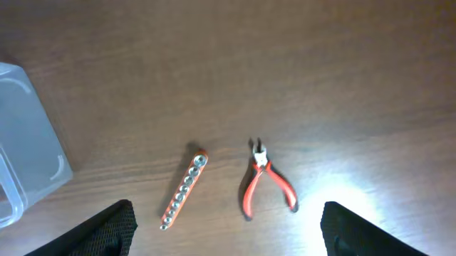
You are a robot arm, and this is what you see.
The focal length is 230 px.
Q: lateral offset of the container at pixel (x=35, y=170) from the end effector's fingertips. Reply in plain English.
22 cm left, approximately.

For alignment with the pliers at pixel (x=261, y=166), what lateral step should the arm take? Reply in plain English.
That's 5 cm right.

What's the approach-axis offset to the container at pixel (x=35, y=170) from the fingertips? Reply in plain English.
Close to 15 cm.

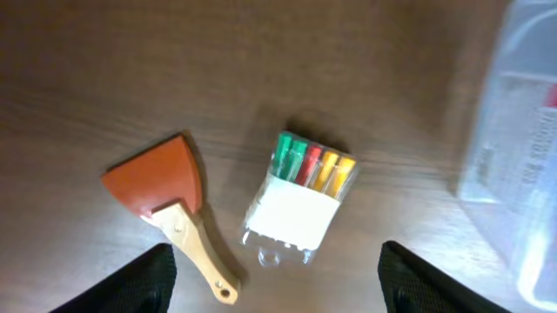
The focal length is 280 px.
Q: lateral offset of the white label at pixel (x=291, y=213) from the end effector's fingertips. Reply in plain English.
1 cm right, approximately.

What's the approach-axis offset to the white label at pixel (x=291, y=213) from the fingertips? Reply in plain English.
Close to 12 cm.

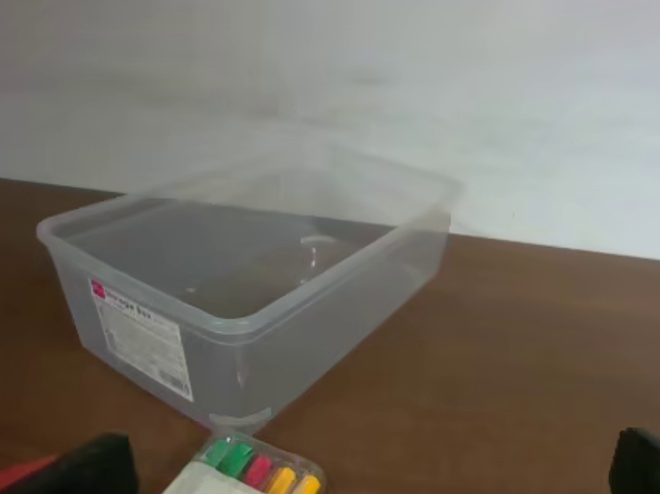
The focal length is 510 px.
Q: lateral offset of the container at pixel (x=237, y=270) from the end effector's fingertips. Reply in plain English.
14 cm left, approximately.

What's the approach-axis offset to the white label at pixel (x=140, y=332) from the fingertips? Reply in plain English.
Close to 18 cm.

